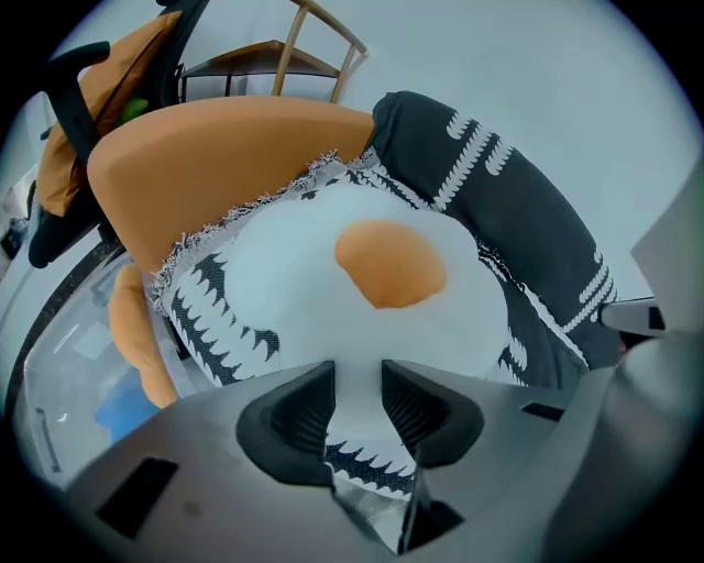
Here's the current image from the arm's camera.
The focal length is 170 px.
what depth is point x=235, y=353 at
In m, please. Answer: Around 0.131 metres
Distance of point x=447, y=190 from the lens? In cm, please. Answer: Around 37.6 centimetres
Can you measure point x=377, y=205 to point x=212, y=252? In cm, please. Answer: Around 22.6 centimetres
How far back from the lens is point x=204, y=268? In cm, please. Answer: Around 15.7 centimetres
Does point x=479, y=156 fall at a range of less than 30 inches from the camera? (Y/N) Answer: Y
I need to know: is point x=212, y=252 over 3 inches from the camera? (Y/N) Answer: Y
